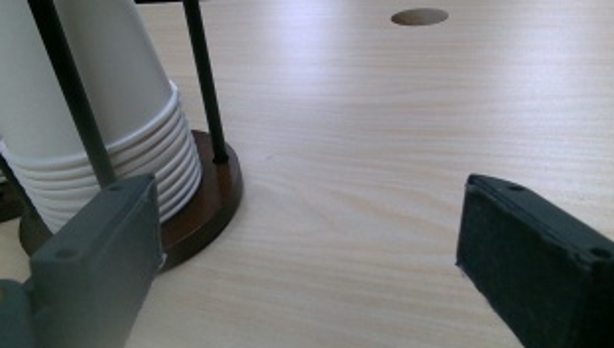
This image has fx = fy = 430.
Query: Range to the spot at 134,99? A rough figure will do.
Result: I'd say 6in.
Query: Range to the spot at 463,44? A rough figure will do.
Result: I'd say 13in.
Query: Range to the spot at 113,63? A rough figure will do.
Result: I'd say 6in.
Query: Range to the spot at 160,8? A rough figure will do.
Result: I'd say 21in.
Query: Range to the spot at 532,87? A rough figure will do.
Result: I'd say 11in.
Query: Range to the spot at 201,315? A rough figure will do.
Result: I'd say 6in.
